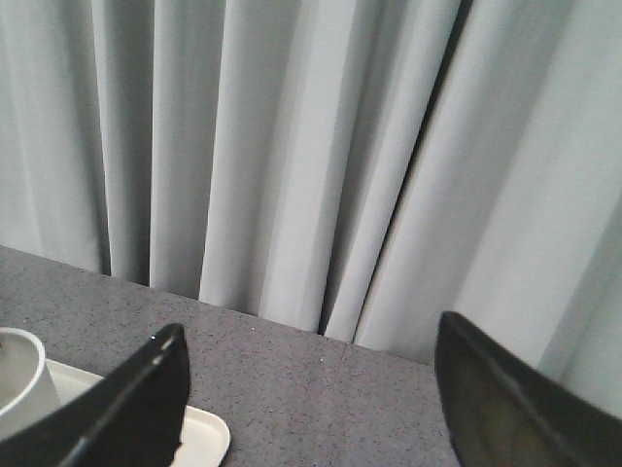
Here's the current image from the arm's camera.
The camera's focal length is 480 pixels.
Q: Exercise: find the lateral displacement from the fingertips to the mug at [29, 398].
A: From here, 20cm left.
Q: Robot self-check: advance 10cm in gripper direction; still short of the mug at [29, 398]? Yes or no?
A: yes
